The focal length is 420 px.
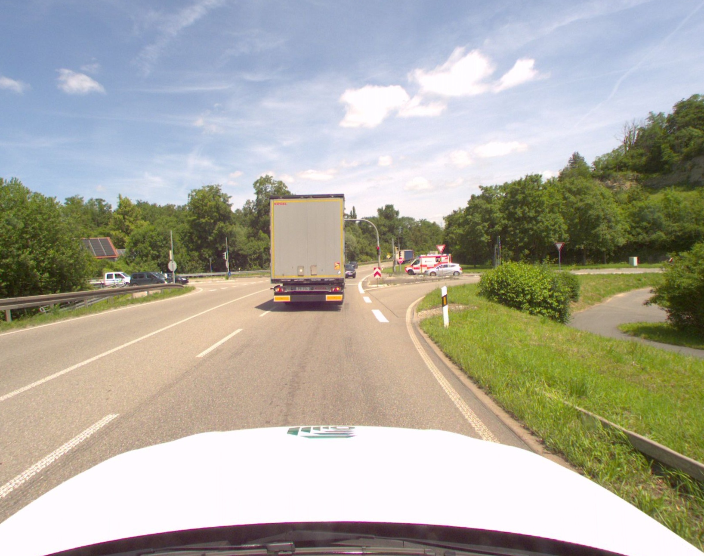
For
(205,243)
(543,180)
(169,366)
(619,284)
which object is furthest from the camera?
(205,243)

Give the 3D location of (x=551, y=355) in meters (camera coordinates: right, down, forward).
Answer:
(3.09, 1.20, 6.94)

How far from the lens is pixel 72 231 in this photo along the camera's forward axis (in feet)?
80.0

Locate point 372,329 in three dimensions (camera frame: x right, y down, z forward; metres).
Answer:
(0.45, 1.23, 10.23)

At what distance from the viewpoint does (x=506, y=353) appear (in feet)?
22.7

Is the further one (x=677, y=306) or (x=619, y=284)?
(x=619, y=284)

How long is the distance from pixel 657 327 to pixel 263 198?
218 feet

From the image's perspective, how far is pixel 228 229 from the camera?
64.2 m

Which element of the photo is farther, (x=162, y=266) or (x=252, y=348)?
(x=162, y=266)

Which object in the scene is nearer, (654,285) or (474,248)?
(654,285)

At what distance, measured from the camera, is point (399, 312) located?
46.4 feet

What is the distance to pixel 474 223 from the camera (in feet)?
206

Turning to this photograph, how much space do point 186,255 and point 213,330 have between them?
58.9 meters

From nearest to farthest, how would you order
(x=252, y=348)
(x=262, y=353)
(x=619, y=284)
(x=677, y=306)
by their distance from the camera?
(x=262, y=353), (x=252, y=348), (x=677, y=306), (x=619, y=284)

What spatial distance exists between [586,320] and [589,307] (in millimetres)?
6520

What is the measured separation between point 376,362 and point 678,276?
51.4ft

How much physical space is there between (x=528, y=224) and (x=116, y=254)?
67.6 metres

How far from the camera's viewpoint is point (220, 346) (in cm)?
806

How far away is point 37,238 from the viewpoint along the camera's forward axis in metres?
23.5

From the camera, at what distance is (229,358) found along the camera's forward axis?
7.06 metres

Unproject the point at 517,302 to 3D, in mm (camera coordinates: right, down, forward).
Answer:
(5550, 811, 14920)

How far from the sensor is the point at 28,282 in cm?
2177

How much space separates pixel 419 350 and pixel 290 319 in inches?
216
